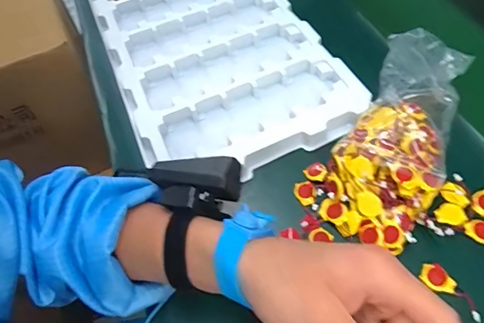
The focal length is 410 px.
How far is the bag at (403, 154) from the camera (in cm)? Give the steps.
Edges: (447, 45), (349, 235)
True size ≈ 20.7 cm
Apparent size = sqrt((447 - 349)^2 + (235 - 45)^2) = 214 px
Distance = focal length * true size / apparent size = 410 * 20.7 / 214 = 39.7 cm
